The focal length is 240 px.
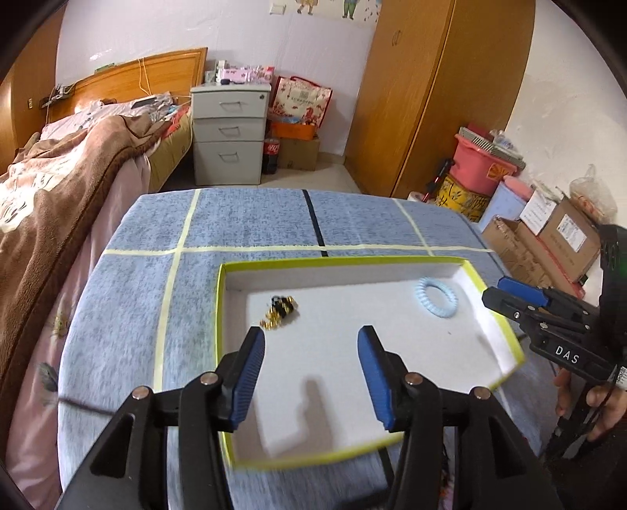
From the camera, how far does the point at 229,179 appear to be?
124.5 cm

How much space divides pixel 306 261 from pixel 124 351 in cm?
17.5

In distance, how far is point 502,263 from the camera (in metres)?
0.332

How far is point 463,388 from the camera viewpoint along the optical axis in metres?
0.172

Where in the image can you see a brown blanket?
(59,188)

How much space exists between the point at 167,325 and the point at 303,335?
113 millimetres

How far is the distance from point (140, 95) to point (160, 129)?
0.665 metres

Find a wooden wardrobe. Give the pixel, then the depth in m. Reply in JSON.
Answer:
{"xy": [431, 98], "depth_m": 0.713}

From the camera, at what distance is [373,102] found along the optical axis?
1.136m

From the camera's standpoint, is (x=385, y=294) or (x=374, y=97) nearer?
(x=385, y=294)

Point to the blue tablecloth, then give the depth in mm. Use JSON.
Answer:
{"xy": [251, 220], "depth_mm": 278}

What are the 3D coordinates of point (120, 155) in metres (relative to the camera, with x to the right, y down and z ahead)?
(-0.513, -0.308, 0.446)

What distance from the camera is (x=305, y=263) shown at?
0.208 m

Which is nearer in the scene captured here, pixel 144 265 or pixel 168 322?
pixel 168 322

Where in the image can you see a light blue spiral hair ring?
[436,299]

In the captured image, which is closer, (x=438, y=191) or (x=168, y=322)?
(x=168, y=322)

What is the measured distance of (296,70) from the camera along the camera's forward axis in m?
1.170

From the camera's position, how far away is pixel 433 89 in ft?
2.226

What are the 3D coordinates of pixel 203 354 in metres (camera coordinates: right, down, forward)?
(-0.080, 0.063, 0.162)

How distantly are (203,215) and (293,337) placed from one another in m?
0.188

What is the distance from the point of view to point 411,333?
206 mm
